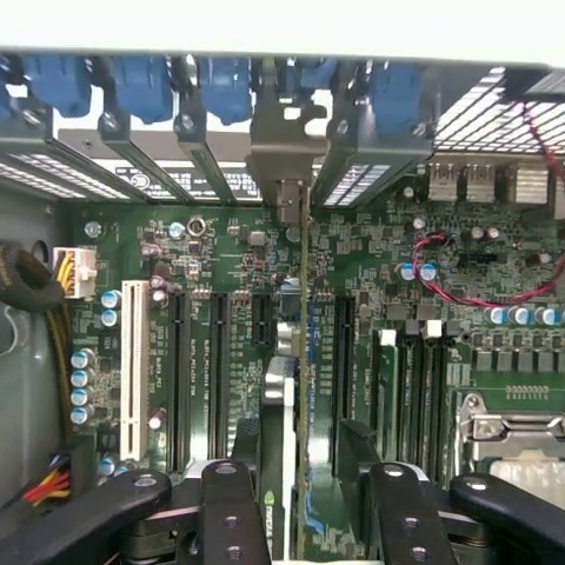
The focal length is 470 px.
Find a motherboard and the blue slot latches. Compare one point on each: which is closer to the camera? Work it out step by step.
Motherboard: at (223, 259), depth ≈ 23.2 cm
Blue slot latches: at (223, 88), depth ≈ 10.8 cm
Depths: 10.8 < 23.2
Answer: blue slot latches
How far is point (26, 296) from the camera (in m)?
0.172
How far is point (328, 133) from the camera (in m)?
0.122
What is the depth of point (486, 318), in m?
0.232
